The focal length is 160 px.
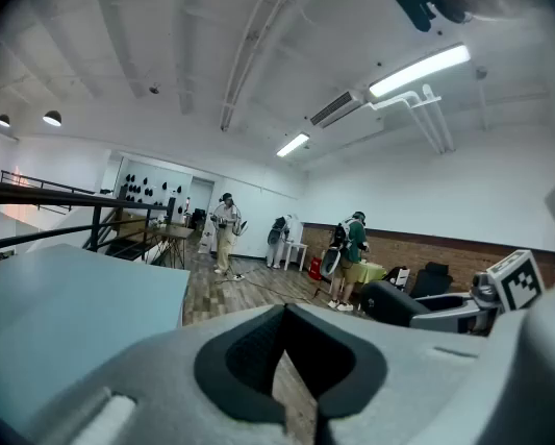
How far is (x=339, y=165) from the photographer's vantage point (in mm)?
3759

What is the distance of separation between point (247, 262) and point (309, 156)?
3.35 metres

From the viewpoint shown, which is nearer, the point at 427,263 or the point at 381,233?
the point at 427,263

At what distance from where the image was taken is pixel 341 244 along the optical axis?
6.954 feet

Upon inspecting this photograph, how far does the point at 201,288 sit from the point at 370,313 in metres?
2.36

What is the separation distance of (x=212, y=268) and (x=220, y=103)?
3.67 m

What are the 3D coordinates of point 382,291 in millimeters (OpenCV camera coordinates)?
(142, 93, 176)

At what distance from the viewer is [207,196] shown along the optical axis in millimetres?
5692

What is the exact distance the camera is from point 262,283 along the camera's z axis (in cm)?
273.4

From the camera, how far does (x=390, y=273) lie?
1.93 m

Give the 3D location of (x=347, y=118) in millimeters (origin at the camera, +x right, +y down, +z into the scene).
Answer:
(977, -1504, 1904)

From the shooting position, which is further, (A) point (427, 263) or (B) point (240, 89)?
(B) point (240, 89)

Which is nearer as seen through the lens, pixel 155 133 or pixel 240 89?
pixel 240 89

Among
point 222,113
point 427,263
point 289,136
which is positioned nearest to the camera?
point 427,263

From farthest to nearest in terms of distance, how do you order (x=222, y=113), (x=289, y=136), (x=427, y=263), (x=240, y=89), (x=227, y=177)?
(x=227, y=177), (x=289, y=136), (x=222, y=113), (x=240, y=89), (x=427, y=263)

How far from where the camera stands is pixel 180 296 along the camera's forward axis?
0.54m

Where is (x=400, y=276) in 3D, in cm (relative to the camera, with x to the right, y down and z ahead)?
(176.0, 77.2, 181.9)

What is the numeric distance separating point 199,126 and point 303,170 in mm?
3299

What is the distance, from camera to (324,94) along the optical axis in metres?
2.15

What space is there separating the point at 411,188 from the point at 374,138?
4.029ft

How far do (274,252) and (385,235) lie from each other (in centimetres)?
268.7

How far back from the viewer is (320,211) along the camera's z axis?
4135 mm

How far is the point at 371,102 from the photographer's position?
61.47 inches
